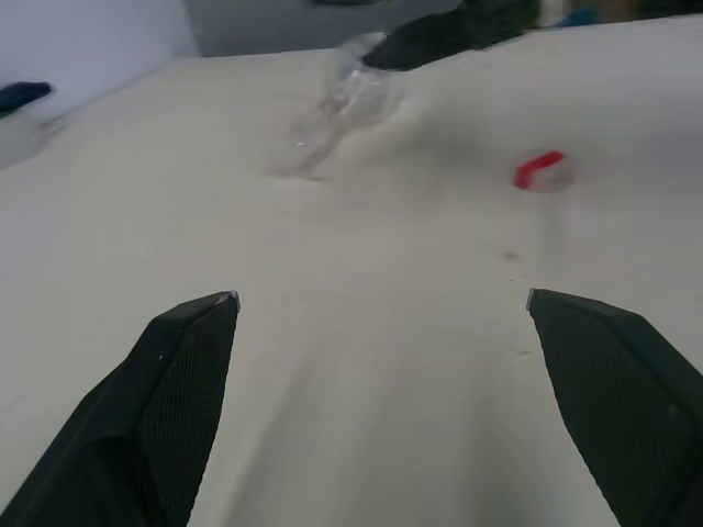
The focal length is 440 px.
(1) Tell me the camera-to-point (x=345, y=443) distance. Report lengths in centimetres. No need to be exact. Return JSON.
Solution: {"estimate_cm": 18}
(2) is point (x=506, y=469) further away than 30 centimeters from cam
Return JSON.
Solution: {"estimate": false}
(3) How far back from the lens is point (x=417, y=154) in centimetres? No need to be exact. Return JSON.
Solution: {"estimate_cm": 36}
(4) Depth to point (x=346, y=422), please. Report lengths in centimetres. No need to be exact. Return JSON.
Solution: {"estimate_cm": 19}
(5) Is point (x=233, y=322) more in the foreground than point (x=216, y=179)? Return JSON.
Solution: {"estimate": true}
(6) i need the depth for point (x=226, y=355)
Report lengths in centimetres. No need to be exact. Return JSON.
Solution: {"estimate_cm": 9}
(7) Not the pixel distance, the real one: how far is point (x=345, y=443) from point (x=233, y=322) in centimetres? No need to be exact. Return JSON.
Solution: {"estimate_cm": 10}
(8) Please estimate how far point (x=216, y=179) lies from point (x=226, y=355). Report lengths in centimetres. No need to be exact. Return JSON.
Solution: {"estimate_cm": 32}
